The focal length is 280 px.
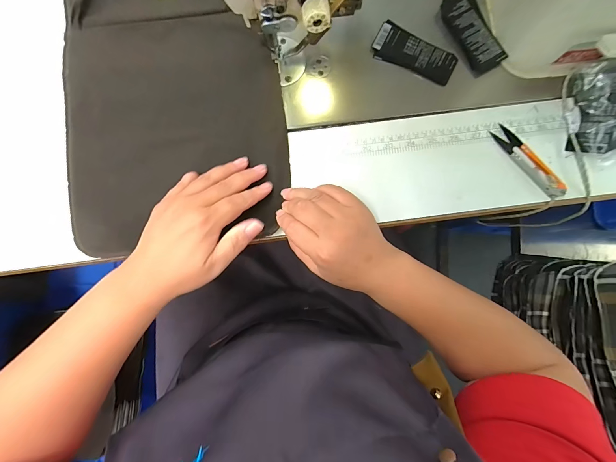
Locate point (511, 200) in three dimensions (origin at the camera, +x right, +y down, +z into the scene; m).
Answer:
(0.227, -0.035, 0.308)

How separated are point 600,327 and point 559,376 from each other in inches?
5.87

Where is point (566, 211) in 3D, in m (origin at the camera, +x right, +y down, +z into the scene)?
(0.317, -0.024, 0.339)

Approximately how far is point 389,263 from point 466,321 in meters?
0.109

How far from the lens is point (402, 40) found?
32.4 cm

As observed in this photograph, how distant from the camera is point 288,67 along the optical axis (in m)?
0.325

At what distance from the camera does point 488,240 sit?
0.832 meters

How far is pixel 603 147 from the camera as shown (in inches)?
11.75

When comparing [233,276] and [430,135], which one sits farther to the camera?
[233,276]

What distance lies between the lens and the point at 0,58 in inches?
18.41

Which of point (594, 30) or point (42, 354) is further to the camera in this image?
point (594, 30)

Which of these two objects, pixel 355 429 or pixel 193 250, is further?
pixel 193 250

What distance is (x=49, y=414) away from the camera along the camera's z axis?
22.9cm

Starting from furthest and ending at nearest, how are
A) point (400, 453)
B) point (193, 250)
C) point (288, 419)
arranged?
1. point (193, 250)
2. point (288, 419)
3. point (400, 453)

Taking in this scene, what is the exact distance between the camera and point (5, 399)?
223 millimetres

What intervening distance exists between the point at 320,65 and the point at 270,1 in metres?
0.111

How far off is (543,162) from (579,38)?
12.1 cm

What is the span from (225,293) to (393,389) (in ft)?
1.076

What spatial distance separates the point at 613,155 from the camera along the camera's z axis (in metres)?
0.296

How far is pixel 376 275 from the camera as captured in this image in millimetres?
289

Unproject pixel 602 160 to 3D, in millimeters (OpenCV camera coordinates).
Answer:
(317, -76, 297)

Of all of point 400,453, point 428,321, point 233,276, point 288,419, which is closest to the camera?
point 400,453

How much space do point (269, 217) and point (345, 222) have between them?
91 millimetres
